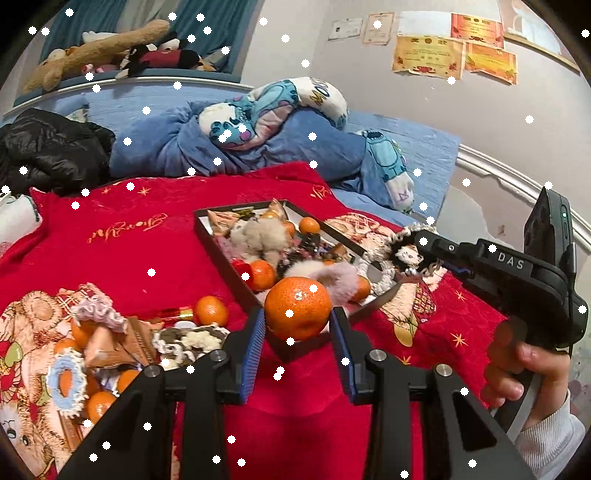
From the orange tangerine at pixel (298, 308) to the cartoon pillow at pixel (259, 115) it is 748 mm.
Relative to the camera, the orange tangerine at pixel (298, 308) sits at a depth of 114 mm.
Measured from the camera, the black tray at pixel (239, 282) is 254 mm away.
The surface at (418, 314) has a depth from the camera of 304 mm.
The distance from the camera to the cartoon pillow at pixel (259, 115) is 656 mm.
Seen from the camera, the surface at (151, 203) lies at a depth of 456 mm.
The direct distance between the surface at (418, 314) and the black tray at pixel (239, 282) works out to 265 mm.
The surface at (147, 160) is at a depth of 557 mm.
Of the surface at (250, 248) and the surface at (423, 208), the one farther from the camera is the surface at (423, 208).
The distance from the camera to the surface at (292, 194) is 600 mm.
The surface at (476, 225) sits 673 mm from the camera.
